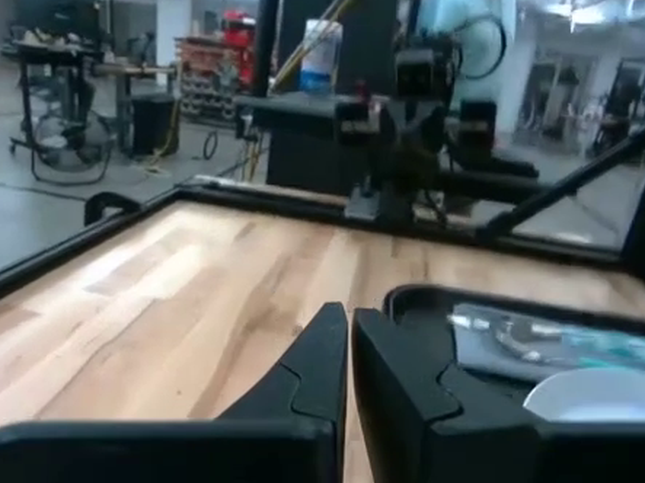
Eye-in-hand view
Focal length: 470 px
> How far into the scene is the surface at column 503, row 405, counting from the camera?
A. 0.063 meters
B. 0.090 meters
A
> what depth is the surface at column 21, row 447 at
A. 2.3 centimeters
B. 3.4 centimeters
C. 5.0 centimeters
B
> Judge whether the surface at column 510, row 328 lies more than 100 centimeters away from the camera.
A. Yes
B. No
B
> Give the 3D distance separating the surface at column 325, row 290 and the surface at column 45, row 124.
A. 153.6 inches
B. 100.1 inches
A
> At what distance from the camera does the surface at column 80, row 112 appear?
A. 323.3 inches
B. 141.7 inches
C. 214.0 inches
B
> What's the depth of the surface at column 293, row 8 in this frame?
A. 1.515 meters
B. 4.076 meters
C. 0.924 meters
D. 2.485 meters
A
